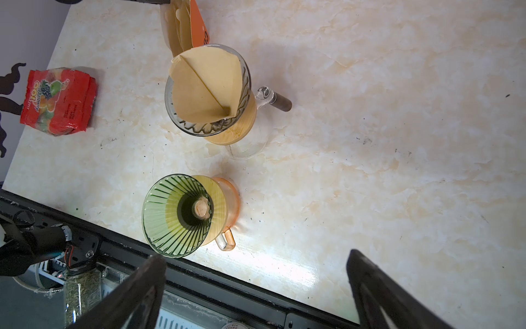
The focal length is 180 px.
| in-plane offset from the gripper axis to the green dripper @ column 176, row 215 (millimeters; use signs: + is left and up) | [119, -116] |
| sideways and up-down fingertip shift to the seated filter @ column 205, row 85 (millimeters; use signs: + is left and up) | [66, 54] |
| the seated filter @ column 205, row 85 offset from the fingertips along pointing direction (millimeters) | 206 |
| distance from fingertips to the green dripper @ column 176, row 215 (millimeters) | 227 |
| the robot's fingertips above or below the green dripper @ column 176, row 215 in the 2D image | below |
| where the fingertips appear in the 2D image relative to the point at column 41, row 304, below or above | above |
